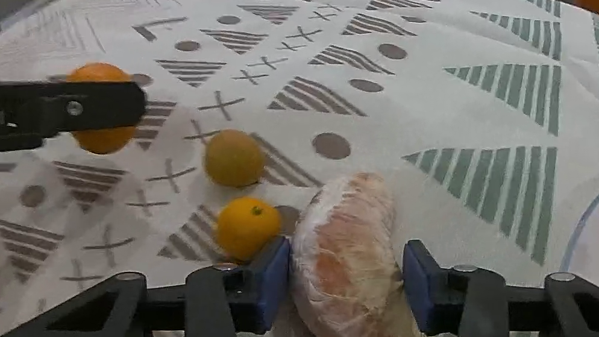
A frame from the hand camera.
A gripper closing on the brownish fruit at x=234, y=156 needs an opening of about 2.7 cm.
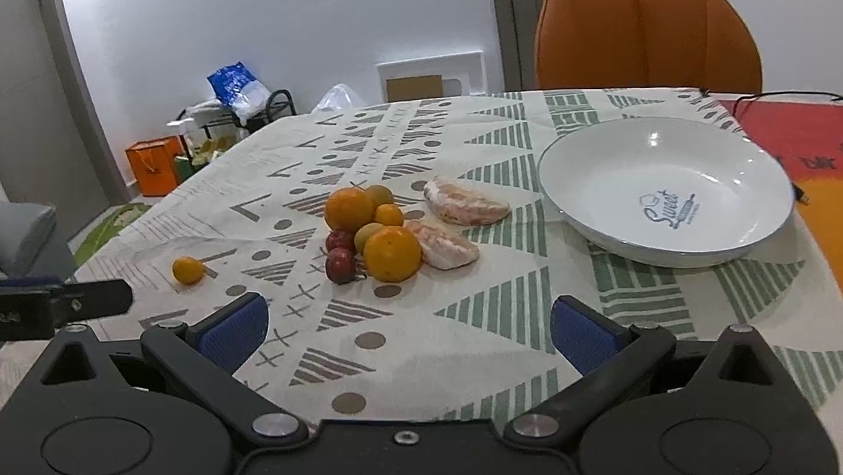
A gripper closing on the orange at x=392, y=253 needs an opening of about 4.0 cm.
